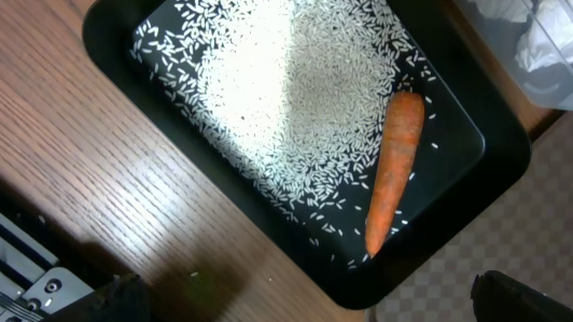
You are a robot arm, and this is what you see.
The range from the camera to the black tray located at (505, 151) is 263 mm.
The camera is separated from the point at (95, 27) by 217 mm.
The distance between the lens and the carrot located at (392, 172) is 256 mm.
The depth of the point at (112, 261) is 278 mm.
